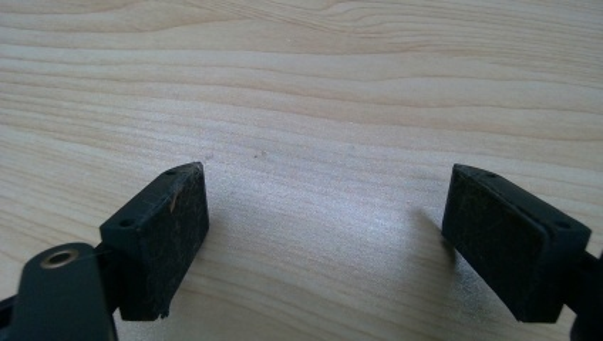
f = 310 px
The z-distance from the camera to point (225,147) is 122 millimetres.
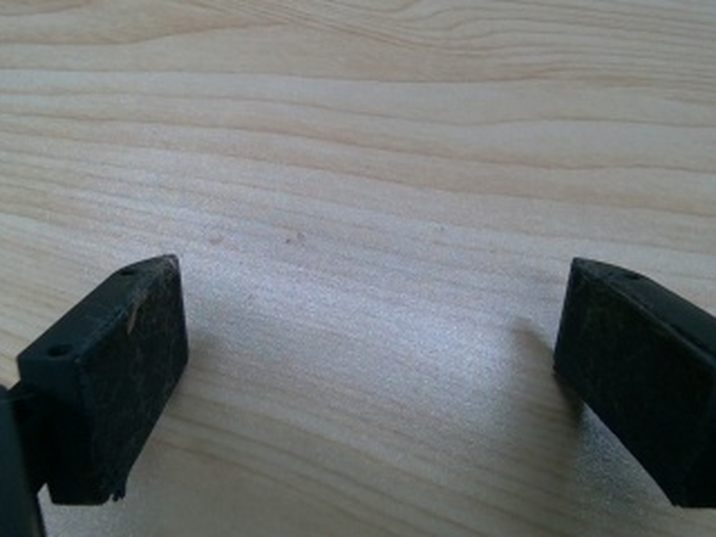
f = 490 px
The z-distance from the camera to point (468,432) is 103 millimetres.
